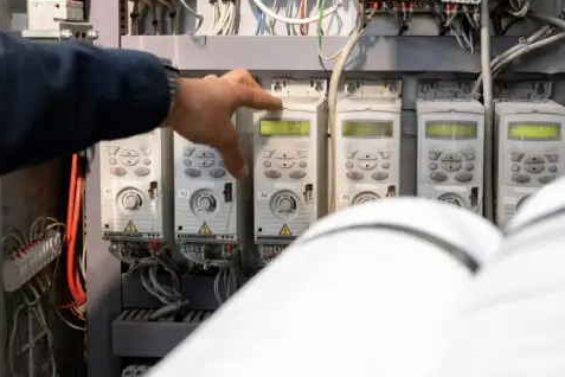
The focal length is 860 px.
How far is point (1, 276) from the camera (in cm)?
88.6
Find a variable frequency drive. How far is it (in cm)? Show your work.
Location: (288, 172)
Edge pixels: (274, 257), (299, 97)
Apparent size = √((299 − 274)² + (257 − 97)²) = 162 px
Real size ≈ 18.0 cm
Distance = focal length × real size / apparent size = 860 × 18.0 / 162 = 95.6 cm
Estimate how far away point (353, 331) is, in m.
0.473
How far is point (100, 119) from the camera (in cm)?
71.6
